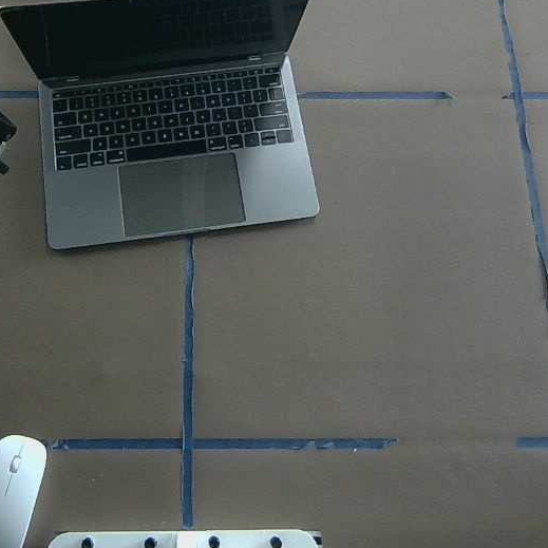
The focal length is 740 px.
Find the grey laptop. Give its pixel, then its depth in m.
(106, 70), 0.895 m
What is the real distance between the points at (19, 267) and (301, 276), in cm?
31.4
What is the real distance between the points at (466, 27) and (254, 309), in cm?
45.3
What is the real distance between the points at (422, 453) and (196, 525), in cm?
24.1
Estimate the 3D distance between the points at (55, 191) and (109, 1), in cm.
24.7
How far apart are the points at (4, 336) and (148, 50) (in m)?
0.373
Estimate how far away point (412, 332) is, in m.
0.797
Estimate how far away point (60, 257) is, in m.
0.825
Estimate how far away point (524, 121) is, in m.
0.891
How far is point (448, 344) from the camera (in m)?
0.794
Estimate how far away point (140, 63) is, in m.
0.899
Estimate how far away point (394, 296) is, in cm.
81.6
